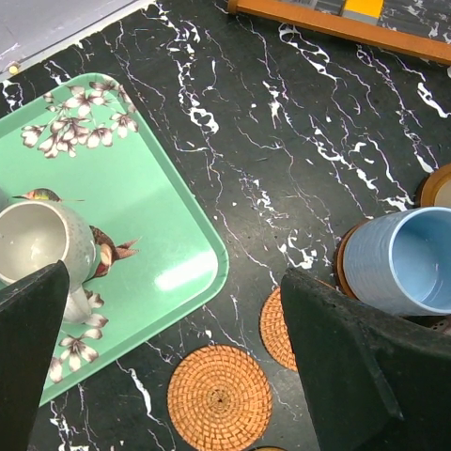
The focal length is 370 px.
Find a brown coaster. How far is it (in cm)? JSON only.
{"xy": [219, 392], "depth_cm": 38.0}
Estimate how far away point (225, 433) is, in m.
0.37
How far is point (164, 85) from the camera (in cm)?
45.6
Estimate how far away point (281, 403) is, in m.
0.38
